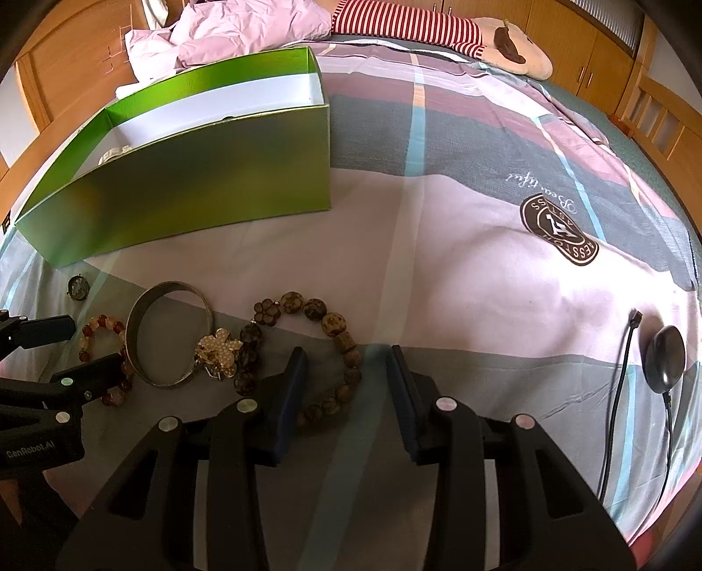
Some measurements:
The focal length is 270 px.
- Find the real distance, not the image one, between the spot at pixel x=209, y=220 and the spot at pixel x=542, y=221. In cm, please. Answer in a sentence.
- The distance from the spot at pixel x=209, y=220 to the spot at pixel x=542, y=221 is 25 centimeters.
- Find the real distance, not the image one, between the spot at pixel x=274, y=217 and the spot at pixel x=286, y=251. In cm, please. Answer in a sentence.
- The distance from the spot at pixel x=274, y=217 to the spot at pixel x=286, y=251 is 3 centimeters.
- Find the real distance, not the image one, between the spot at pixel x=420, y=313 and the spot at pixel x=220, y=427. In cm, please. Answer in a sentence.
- The distance from the spot at pixel x=420, y=313 to the spot at pixel x=220, y=427 is 11 centimeters.
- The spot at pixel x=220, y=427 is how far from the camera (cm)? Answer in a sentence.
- Along the camera's viewing axis, the spot at pixel x=220, y=427 is 6 centimeters out.
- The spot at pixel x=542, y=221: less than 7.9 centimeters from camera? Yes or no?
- No
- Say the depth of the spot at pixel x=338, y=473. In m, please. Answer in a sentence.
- Seen from the camera, the spot at pixel x=338, y=473 lies at a depth of 0.10 meters.
